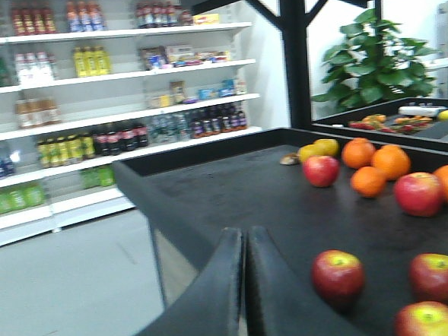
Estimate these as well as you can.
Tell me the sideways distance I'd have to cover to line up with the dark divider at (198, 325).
About 0.8 cm to the left, I think.
